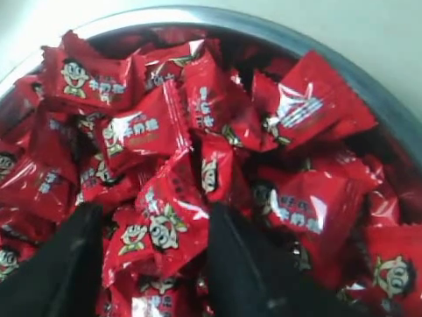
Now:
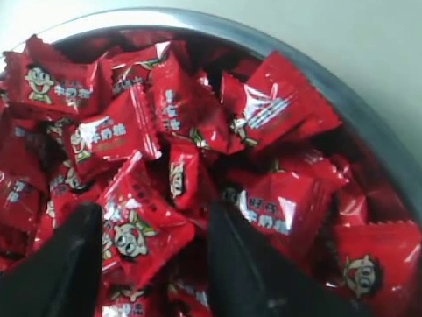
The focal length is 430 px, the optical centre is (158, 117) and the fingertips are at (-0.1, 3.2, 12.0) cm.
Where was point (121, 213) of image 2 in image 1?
[157, 205]
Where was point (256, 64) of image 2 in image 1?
[291, 63]
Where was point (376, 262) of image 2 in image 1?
[409, 263]
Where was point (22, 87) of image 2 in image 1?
[57, 81]
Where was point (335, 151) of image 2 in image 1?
[368, 152]
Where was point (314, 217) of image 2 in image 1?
[346, 217]
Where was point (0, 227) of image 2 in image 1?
[30, 217]
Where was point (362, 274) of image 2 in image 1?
[395, 275]
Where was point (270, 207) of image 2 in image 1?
[303, 206]
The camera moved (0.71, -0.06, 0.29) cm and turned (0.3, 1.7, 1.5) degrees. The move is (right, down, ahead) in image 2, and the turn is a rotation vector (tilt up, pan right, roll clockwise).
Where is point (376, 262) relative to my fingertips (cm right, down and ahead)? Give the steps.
Same point in image 1: (409, 263)
Lens distortion: small
Corrected for the turn = (409, 263) rotated by (-0.3, -1.7, -1.5) degrees = (396, 257)
Shift in x = 396 - 376 = 20 px
Pixels from centre = 396 - 158 = 238 px
Depth = (focal length * move right - pixels from centre * move ahead) / shift = (430 * 0.71 - 238 * 0.29) / 20 = (305.3 - 69.02) / 20 = 236.28 / 20 = 11.8 cm
Right of the camera = (x - centre x) * depth / focal length = (376 - 158) * 11.8 / 430 = 6.0 cm
Down from the camera = (y - centre y) * depth / focal length = (262 - 117) * 11.8 / 430 = 4.0 cm
From the fingertips = (right, down, depth) - fingertips = (6.0, 4.0, 11.8) - (-0.1, 3.2, 12.0) = (6.1, 0.8, -0.2) cm
Between the fingers? no
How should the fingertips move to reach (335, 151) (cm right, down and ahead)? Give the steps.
Same point in image 1: (368, 152)
Lens distortion: small
Corrected for the turn = (368, 152) rotated by (-0.3, -1.7, -1.5) degrees = (353, 148)
Shift in x = 353 - 335 = 18 px
Pixels from centre = 353 - 158 = 195 px
Depth = (focal length * move right - pixels from centre * move ahead) / shift = (430 * 0.71 - 195 * 0.29) / 18 = (305.3 - 56.55) / 18 = 248.75 / 18 = 13.8 cm
Right of the camera = (x - centre x) * depth / focal length = (335 - 158) * 13.8 / 430 = 5.7 cm
Down from the camera = (y - centre y) * depth / focal length = (151 - 117) * 13.8 / 430 = 1.1 cm
From the fingertips = (right, down, depth) - fingertips = (5.7, 1.1, 13.8) - (-0.1, 3.2, 12.0) = (5.8, -2.1, 1.8) cm
Between the fingers? no
